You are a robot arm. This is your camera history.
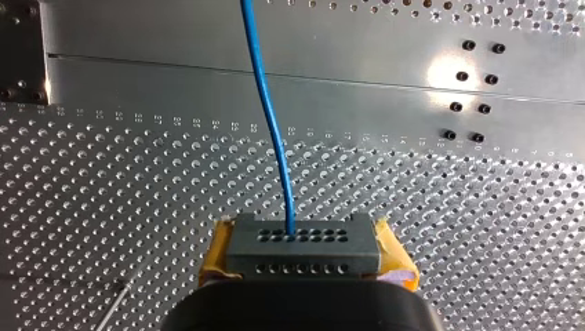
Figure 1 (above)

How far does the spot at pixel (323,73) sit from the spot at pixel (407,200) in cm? 16.9 cm
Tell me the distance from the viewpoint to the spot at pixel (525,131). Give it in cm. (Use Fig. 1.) 44.0 cm
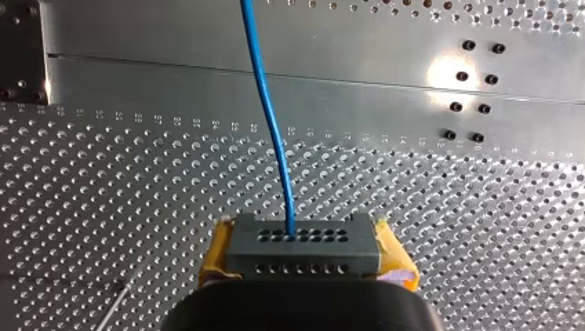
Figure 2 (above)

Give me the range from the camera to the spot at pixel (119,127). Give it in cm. 43.6 cm
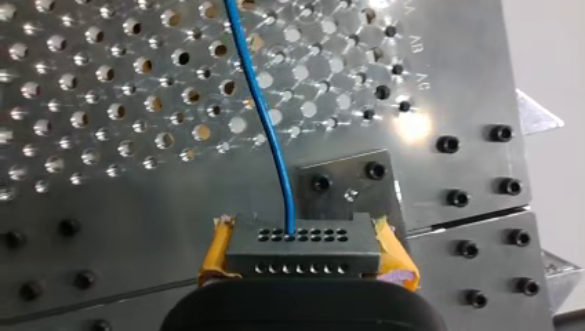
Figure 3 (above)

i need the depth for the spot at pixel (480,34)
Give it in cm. 22.1 cm
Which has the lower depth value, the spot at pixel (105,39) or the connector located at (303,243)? the connector located at (303,243)
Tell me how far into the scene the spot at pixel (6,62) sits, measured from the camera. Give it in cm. 21.5 cm
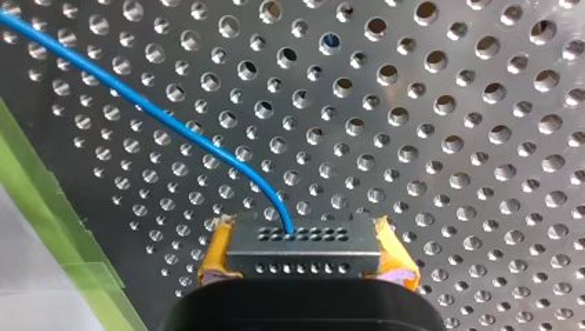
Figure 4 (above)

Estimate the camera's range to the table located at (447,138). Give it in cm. 19.6 cm
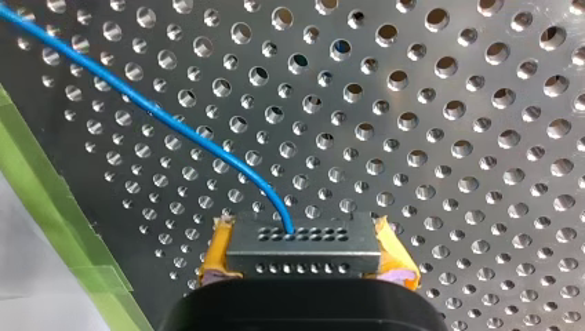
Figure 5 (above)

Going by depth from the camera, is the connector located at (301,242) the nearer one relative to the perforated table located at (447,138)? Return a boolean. true
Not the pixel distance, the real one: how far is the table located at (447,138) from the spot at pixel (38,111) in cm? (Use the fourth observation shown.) 21.5 cm
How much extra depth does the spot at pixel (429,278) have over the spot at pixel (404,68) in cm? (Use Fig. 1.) 7.7 cm
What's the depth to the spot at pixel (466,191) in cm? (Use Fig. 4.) 20.4 cm
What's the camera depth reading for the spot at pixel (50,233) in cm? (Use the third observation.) 22.7 cm
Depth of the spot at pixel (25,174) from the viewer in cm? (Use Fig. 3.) 22.3 cm
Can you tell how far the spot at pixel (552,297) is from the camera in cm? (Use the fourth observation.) 22.8 cm
